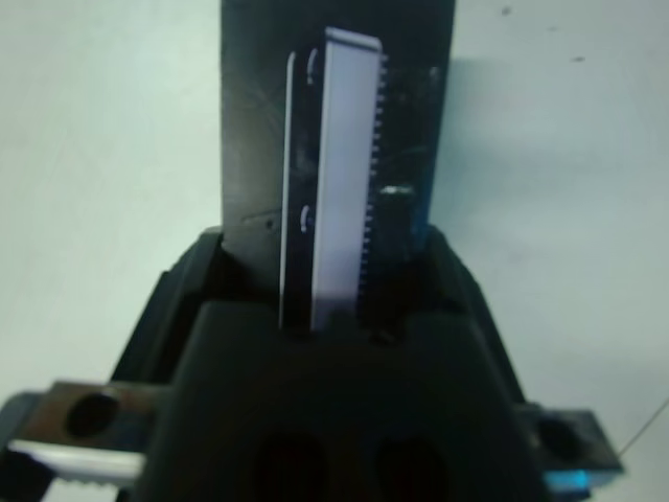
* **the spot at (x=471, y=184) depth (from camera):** 13.3 cm
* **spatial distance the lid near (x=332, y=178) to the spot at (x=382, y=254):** 2.5 cm
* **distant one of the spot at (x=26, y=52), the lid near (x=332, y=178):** the spot at (x=26, y=52)
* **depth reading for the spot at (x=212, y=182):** 15.3 cm
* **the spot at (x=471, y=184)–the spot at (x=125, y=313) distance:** 21.1 cm
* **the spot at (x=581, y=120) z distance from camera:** 11.7 cm
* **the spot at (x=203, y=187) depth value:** 15.5 cm
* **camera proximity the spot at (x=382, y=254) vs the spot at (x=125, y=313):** the spot at (x=382, y=254)
